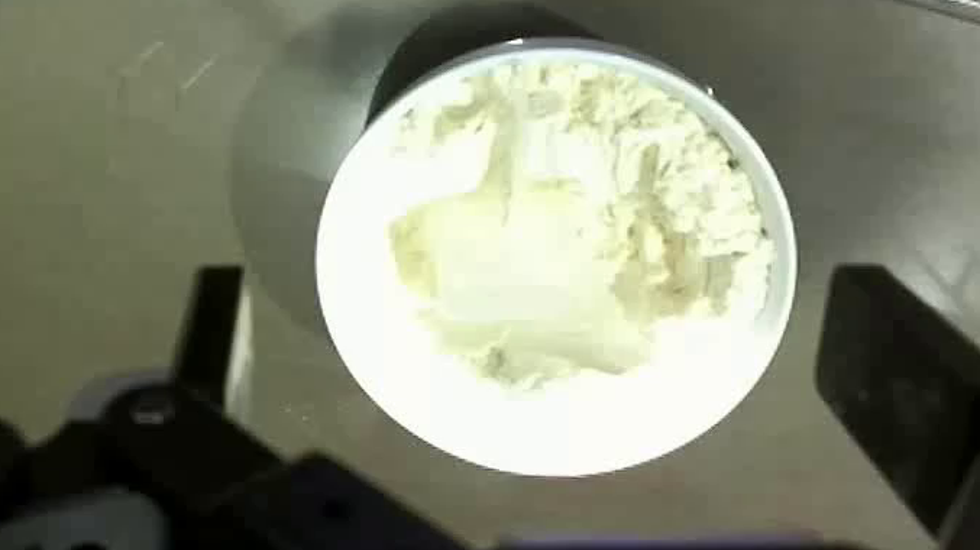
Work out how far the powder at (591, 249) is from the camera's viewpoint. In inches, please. 14.5 in.
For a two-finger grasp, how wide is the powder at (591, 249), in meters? 0.121 m.
